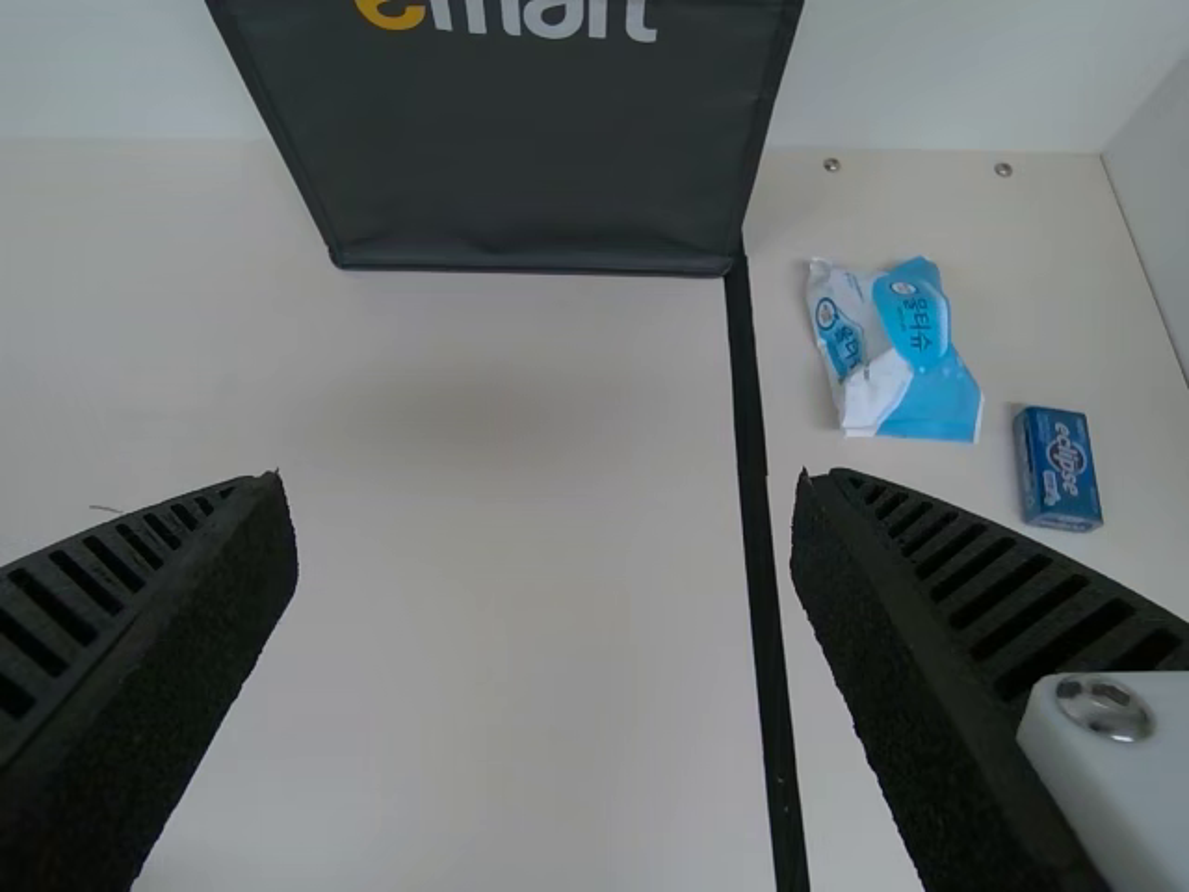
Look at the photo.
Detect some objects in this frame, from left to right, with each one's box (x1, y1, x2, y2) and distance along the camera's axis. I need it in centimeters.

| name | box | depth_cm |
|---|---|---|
| black emart bag | [208, 0, 803, 275] | 42.7 |
| blue and white packet | [806, 256, 983, 442] | 44.3 |
| blue gum pack | [1014, 407, 1104, 531] | 45.8 |

